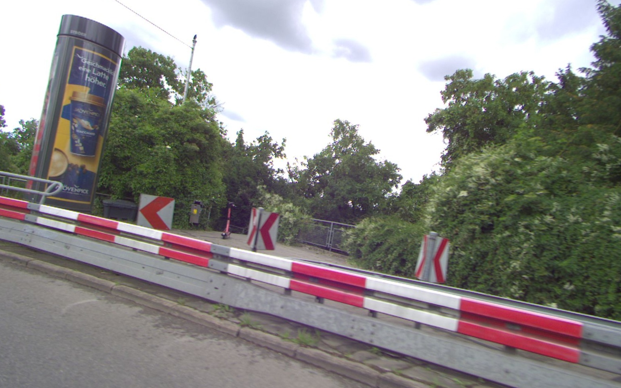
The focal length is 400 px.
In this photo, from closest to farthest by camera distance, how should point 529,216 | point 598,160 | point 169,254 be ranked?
1. point 169,254
2. point 529,216
3. point 598,160

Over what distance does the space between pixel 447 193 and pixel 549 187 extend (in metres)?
2.19

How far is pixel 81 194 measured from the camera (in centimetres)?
946

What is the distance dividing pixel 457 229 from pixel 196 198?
10.8 meters

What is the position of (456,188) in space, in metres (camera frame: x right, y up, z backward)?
(3.32, 0.11, -9.02)

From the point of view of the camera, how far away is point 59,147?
913cm

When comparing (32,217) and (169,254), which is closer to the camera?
(169,254)

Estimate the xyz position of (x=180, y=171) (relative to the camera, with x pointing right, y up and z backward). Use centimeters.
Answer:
(-521, 86, -1597)

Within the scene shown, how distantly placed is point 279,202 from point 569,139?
13269 millimetres

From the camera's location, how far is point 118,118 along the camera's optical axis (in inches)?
571

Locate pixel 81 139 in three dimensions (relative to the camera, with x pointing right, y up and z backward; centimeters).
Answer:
(-537, 123, -935)

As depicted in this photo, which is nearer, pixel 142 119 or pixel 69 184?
pixel 69 184

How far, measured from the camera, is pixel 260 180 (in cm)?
2074

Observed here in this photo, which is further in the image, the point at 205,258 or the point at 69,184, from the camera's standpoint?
the point at 69,184

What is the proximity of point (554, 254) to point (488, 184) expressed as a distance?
6.29 feet

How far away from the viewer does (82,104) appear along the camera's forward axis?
9.31 m

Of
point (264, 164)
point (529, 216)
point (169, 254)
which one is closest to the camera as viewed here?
point (169, 254)

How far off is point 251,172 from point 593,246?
50.6 feet

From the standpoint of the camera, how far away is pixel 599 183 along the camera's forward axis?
27.1 ft

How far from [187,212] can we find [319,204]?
10477mm

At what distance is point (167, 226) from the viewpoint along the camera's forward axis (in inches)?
241

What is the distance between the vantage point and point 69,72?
30.1ft

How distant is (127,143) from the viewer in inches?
572
